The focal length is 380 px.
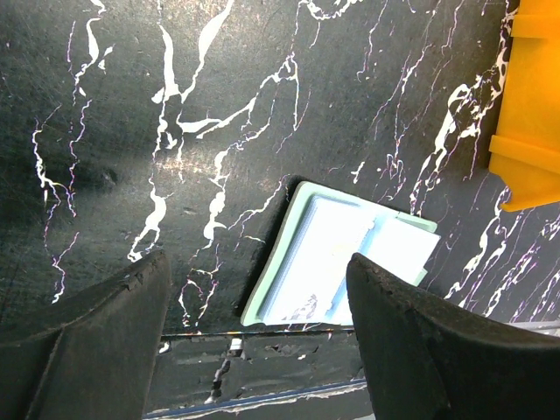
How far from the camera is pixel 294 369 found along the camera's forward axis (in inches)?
12.62

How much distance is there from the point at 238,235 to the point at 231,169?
0.043 metres

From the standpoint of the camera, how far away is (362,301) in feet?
0.412

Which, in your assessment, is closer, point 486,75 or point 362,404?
point 486,75

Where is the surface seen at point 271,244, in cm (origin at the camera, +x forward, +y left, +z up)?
(24.4, 0.6, -2.2)

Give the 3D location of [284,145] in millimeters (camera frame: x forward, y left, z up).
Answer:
(218, -3, 37)

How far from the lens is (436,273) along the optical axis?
0.372m

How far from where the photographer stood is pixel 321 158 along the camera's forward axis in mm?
235

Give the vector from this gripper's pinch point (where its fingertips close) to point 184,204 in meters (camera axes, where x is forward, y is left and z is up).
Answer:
(0.050, 0.042, 0.022)

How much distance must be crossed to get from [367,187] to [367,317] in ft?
0.525

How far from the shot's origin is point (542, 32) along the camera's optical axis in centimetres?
26.2

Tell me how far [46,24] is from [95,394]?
0.133 m

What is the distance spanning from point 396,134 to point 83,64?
0.195m

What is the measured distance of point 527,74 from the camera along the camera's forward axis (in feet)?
0.925

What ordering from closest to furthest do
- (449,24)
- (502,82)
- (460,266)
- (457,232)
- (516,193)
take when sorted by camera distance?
(449,24)
(502,82)
(516,193)
(457,232)
(460,266)

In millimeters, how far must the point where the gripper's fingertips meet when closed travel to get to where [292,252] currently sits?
95

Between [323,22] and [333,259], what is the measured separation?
0.148m

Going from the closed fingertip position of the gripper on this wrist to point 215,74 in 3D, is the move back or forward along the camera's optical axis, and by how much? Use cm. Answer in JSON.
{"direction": "forward", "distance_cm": 3.1}

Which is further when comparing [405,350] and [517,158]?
[517,158]

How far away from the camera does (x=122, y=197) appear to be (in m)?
0.180

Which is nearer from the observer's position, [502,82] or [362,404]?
[502,82]

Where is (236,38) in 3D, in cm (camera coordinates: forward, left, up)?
(17.8, 2.1, 8.1)

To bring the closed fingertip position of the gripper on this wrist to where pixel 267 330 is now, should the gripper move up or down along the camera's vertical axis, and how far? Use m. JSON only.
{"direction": "down", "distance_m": 0.070}

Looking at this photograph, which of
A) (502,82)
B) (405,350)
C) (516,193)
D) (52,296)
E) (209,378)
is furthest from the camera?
(516,193)

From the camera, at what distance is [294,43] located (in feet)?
0.638

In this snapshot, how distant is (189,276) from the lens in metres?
0.220

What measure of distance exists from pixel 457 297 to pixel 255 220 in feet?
0.966
